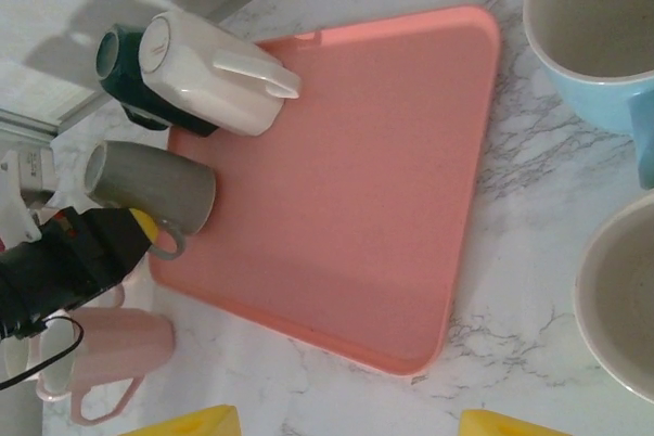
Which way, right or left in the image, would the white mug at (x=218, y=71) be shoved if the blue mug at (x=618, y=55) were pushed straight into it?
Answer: left
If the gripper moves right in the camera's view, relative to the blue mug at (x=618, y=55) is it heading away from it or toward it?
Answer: toward it
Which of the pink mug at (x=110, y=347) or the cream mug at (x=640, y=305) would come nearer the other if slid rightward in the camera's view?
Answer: the pink mug
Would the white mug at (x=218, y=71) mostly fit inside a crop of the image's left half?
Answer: yes
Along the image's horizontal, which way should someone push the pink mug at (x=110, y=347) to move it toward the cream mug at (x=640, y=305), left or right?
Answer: right
